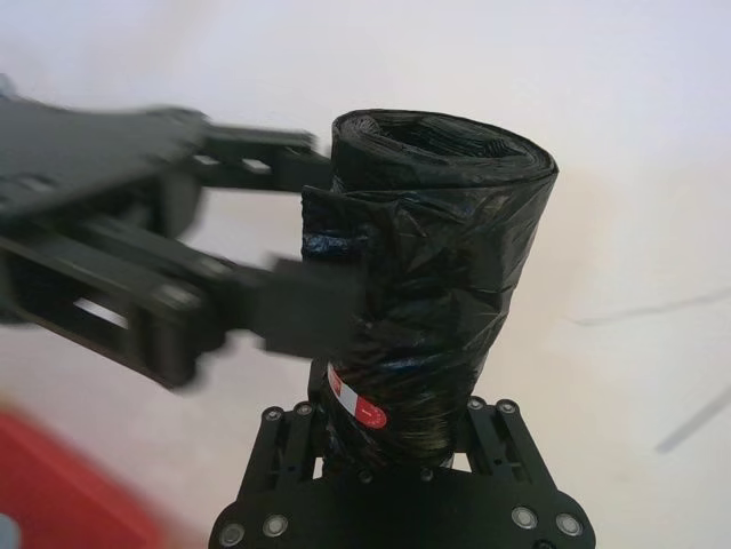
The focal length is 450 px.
| estimated depth of the garbage bag at <427, 286> | 101 mm |
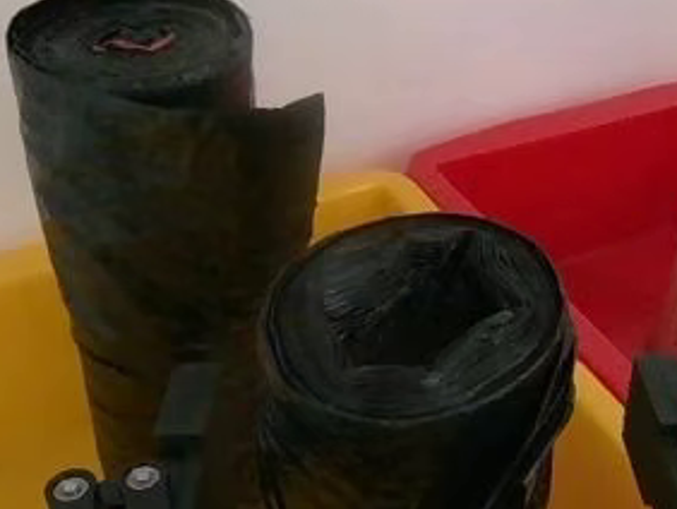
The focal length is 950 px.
| estimated depth of the point at <274, 452> | 137 mm |
